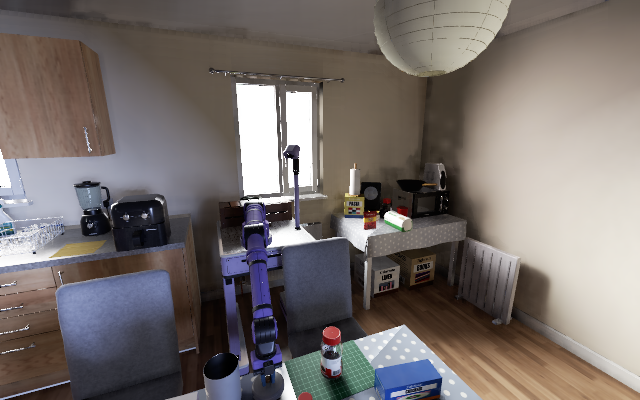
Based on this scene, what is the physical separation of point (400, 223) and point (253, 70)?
187.9cm

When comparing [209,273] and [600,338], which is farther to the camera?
[209,273]

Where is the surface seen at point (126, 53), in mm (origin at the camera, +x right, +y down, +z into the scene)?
(-1463, -1108, 2050)

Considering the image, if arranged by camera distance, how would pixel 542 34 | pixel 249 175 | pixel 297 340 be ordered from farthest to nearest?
pixel 249 175 > pixel 542 34 > pixel 297 340

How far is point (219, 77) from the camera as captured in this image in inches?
91.18

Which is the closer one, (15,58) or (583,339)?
(15,58)

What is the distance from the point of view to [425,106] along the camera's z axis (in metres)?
3.165

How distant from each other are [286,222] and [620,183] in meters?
2.198

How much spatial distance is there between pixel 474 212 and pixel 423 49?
218.2 cm

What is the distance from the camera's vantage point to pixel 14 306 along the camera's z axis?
5.123 ft

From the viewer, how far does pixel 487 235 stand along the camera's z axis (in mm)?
2590

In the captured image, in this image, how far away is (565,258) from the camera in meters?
2.023

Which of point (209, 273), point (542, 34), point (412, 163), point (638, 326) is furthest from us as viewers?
point (412, 163)

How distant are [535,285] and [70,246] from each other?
343.2 centimetres

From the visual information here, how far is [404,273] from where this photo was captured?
289.1 cm

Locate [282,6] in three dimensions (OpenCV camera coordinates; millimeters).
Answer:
(-241, -1245, 1744)

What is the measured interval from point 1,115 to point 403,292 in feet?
11.037

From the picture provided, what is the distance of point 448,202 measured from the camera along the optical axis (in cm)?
288.0

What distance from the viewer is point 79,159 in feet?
6.828

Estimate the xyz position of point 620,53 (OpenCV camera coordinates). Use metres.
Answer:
(1.840, -0.897, 1.660)

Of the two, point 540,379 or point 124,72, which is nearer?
point 540,379

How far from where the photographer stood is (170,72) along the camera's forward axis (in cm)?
217.9

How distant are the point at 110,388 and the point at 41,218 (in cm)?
141.3
